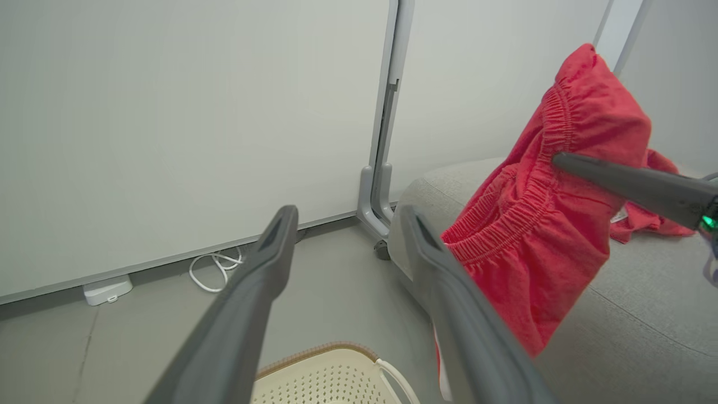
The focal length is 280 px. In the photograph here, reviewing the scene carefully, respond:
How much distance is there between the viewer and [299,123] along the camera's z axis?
0.68 m

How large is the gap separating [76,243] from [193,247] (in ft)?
0.74

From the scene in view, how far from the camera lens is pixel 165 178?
577 millimetres

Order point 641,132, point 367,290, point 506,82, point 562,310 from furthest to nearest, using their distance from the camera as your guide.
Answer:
1. point 506,82
2. point 367,290
3. point 562,310
4. point 641,132

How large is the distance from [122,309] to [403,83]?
911mm

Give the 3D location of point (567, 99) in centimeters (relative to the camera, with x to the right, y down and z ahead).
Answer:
(13.6, -6.3, 17.5)

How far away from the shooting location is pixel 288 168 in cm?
72.0

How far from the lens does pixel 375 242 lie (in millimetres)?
909

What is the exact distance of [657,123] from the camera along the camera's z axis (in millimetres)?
1008

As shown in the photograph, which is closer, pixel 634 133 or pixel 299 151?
pixel 634 133

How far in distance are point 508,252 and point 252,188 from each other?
25.17 inches

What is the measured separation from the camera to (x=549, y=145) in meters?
0.18

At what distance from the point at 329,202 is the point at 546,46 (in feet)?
3.34

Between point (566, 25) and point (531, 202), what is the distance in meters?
1.28

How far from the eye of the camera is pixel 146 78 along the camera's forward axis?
19.05 inches

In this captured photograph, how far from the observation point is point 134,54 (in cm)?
46.1

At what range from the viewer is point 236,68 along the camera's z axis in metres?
0.56

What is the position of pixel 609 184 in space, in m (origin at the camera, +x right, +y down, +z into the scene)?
(0.144, -0.006, 0.153)

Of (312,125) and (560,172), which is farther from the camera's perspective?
(312,125)

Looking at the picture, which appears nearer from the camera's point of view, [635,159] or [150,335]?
[635,159]

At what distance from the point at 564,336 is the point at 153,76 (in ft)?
2.55

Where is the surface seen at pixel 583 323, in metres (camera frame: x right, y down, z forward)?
(0.278, 0.160, 0.329)

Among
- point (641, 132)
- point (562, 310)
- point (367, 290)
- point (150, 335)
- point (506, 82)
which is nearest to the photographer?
point (641, 132)
